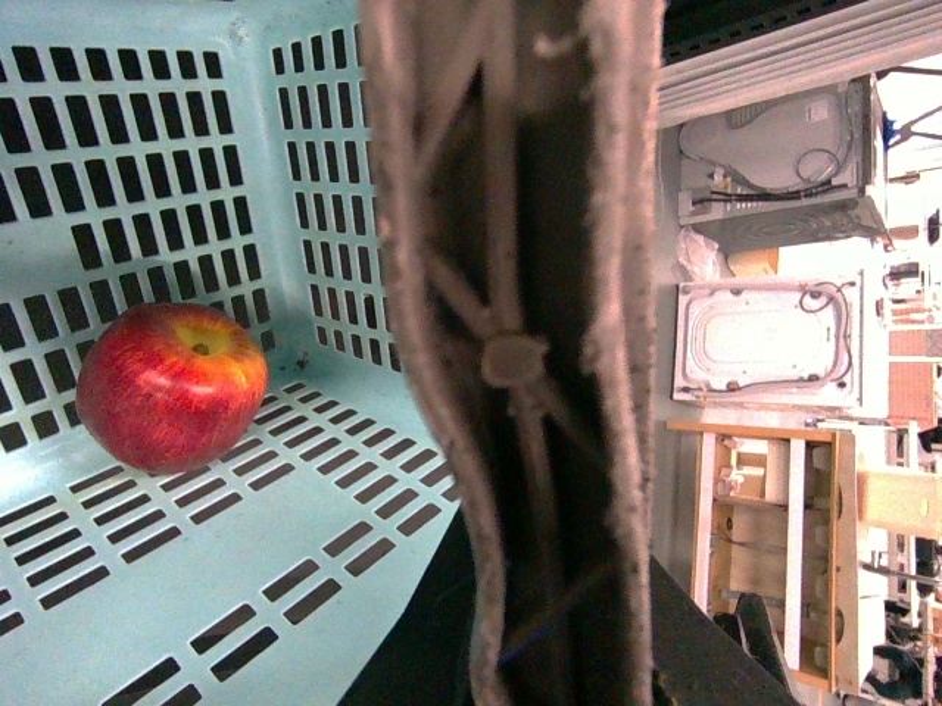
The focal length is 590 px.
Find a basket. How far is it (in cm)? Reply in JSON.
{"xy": [177, 589], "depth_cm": 23.4}
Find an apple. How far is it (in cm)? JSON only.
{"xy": [171, 384], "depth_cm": 24.0}
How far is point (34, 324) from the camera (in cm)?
26.9
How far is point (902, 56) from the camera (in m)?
0.67
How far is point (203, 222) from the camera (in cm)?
31.0
